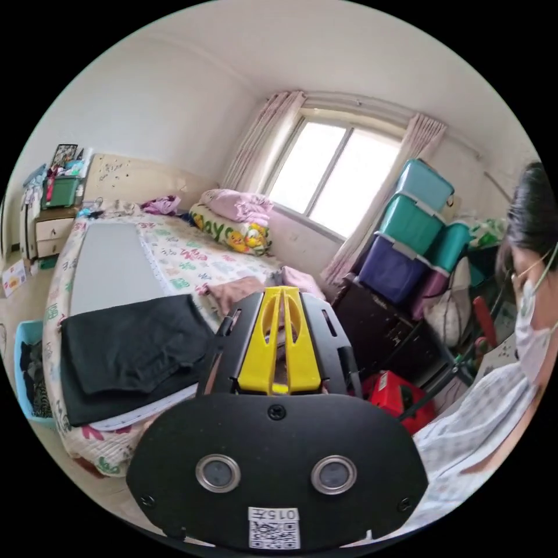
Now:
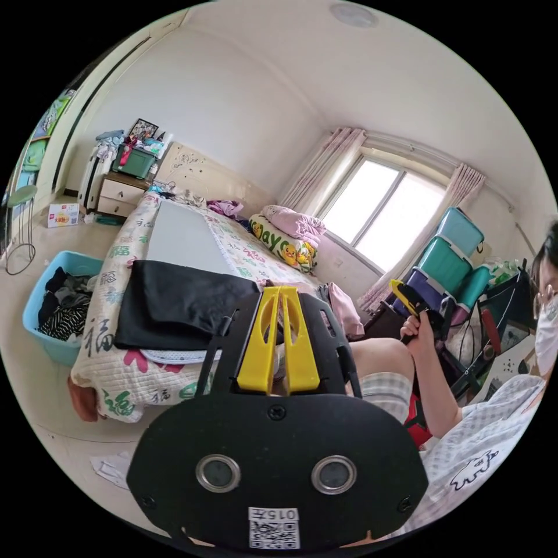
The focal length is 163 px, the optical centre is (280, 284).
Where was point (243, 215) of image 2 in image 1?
[183, 207]
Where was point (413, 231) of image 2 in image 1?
[370, 189]
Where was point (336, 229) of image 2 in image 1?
[285, 201]
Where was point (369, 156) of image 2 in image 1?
[311, 116]
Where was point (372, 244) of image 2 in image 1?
[326, 210]
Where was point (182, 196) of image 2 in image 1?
[112, 209]
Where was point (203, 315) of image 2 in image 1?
[129, 368]
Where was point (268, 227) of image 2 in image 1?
[209, 216]
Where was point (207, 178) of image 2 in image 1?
[136, 180]
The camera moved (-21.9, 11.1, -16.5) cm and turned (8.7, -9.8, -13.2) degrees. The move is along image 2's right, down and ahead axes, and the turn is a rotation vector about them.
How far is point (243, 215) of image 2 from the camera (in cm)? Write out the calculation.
Match in image 1: (183, 207)
Lens distortion: too large to triangulate
Depth ≈ 301.0 cm
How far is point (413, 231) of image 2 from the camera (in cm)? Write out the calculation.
Match in image 1: (370, 189)
Lens distortion: too large to triangulate
Depth ≈ 185.2 cm
